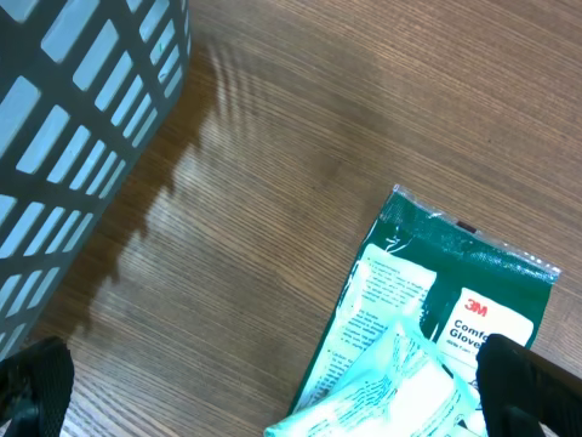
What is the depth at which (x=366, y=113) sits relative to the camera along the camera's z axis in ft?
0.974

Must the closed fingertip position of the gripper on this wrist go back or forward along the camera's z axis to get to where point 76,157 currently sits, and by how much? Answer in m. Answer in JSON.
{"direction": "forward", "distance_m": 0.072}

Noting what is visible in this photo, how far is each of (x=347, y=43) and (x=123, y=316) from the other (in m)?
0.259

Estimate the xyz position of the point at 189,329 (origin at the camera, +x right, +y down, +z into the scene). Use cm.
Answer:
(-7.0, 7.7, 27.0)

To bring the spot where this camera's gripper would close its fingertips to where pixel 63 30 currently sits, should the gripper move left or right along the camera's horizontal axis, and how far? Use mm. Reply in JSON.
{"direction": "left", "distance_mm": 66}

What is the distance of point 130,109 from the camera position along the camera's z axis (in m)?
0.196

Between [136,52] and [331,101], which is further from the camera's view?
[331,101]

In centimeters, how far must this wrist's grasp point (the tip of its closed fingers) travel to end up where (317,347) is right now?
18.9

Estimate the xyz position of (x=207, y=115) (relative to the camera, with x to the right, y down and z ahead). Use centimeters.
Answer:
(-6.1, -7.5, 28.8)

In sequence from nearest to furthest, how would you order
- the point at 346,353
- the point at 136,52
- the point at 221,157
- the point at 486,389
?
the point at 486,389, the point at 136,52, the point at 346,353, the point at 221,157

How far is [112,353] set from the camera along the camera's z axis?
264 millimetres

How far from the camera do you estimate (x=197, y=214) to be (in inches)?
10.98

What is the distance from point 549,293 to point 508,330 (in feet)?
0.153

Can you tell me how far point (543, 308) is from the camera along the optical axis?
0.284 m

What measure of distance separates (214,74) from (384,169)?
0.476ft

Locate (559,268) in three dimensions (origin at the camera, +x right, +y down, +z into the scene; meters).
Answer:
(0.198, 0.037, 0.294)

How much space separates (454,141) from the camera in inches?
11.79

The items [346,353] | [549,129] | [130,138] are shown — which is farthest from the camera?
[549,129]

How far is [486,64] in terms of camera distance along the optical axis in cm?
30.9

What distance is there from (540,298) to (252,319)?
8.08 inches

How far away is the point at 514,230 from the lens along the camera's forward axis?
0.968 feet

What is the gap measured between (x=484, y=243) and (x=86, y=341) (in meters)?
0.289

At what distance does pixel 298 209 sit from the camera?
0.934 ft

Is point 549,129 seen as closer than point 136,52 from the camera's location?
No

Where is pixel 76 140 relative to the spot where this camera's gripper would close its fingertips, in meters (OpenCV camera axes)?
(-0.085, -0.066, 0.065)

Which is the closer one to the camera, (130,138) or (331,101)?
(130,138)

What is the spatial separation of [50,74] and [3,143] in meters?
0.026
